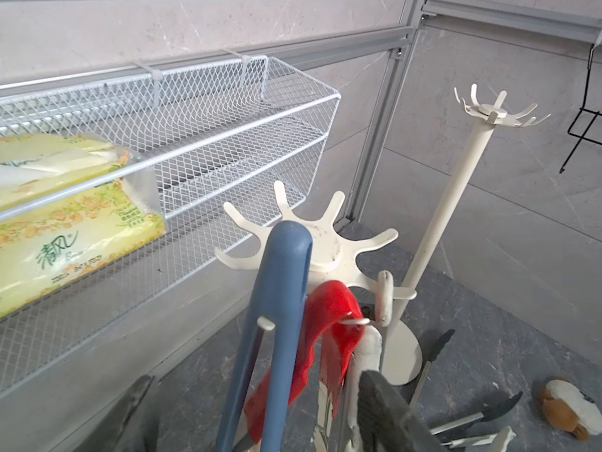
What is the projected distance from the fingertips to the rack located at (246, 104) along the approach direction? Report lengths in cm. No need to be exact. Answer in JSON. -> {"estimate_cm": 35}
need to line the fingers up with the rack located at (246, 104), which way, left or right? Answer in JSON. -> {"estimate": "left"}
